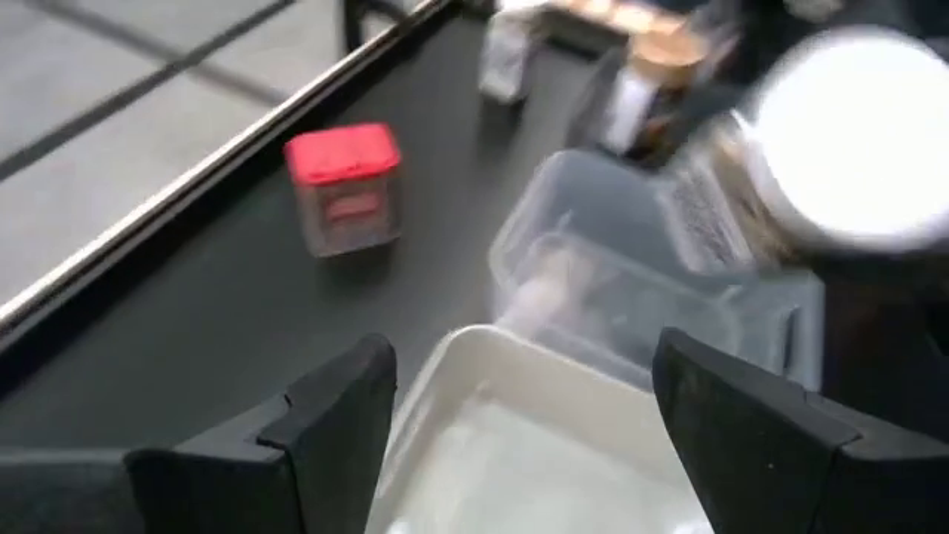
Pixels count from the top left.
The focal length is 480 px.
Prompt: Calculate the distance from the red box at (344, 184) to the black table at (224, 313). (Unit: centimeters) Round it. Tell me briefly.
Response: The red box at (344, 184) and the black table at (224, 313) are 12cm apart.

Prompt: How wide must the gripper open to fit around the red box at (344, 184)? (Unit: centimeters) Round it. Tell me briefly.
Response: In reality, the red box at (344, 184) is 7cm wide.

